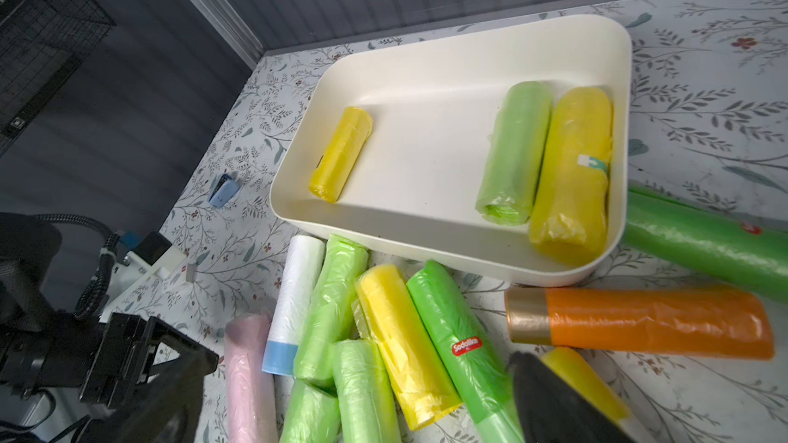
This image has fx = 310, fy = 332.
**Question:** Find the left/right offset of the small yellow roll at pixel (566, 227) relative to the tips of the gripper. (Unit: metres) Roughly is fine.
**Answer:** Right 0.17 metres.

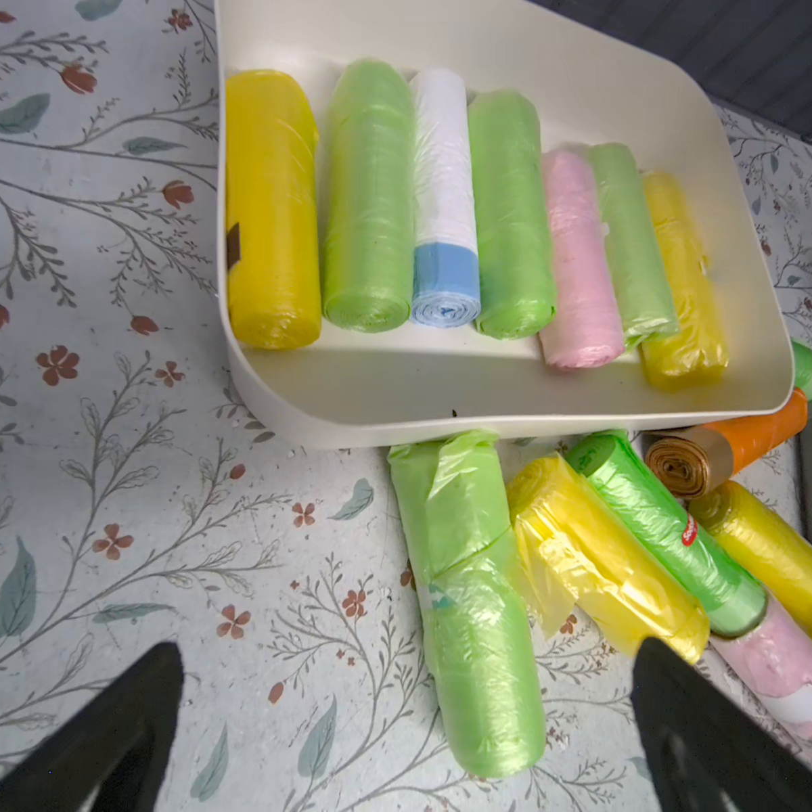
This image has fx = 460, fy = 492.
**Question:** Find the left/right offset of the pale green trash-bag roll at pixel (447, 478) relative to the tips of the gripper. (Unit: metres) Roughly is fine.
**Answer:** Right 0.02 metres.

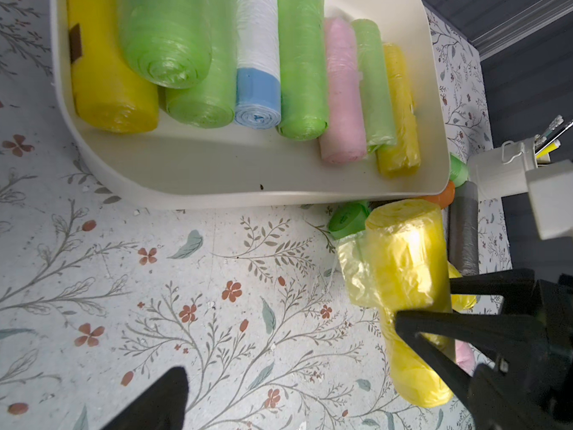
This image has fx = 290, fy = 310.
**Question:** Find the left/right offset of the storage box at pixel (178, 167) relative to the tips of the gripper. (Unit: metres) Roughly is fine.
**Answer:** Left 0.12 metres.

